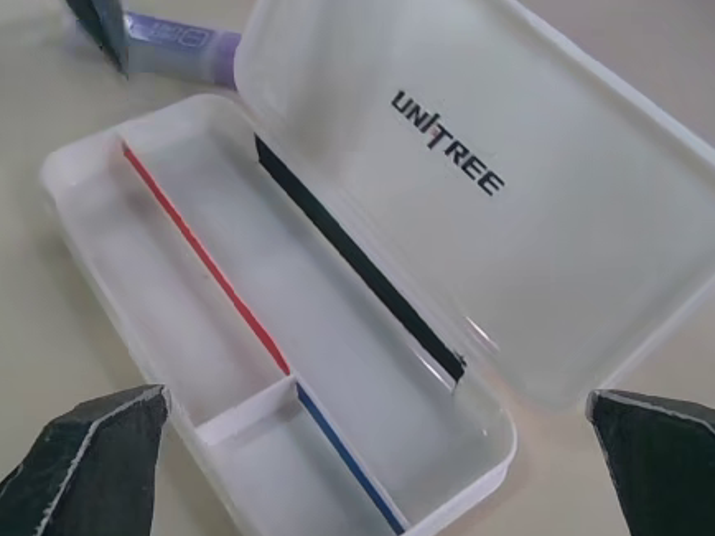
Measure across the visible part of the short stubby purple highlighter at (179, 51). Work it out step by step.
Actual span ≈ 2.2 cm
Edges: (176, 72), (184, 25)
Span in pixels = √((184 − 176)² + (72 − 25)²) = 48 px
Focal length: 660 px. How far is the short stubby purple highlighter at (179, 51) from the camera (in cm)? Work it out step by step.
Distance = focal length × actual span / span in pixels = 660 × 2.2 / 48 = 30.3 cm
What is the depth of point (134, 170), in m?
0.268
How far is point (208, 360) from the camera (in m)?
0.224
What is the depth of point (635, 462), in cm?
9.0
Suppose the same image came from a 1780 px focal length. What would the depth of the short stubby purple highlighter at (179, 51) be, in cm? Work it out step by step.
Distance = focal length × actual span / span in pixels = 1780 × 2.2 / 48 = 81.6 cm
